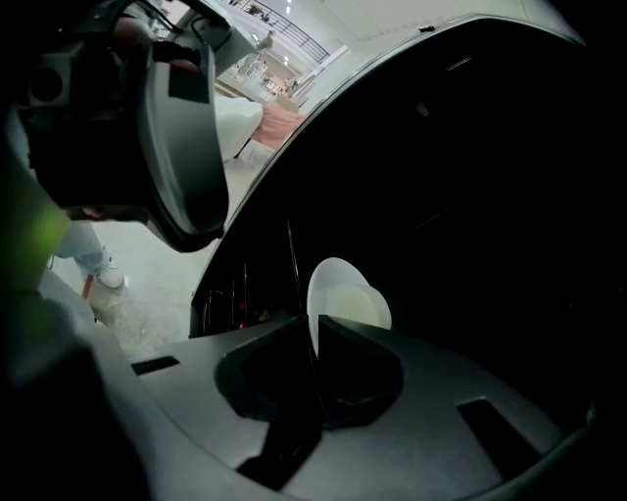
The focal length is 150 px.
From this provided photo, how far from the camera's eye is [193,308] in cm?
45.9

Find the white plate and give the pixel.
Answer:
(352,293)

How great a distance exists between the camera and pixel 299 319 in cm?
9.6

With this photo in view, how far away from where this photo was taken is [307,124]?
111mm

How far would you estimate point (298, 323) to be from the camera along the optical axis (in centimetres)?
9.3
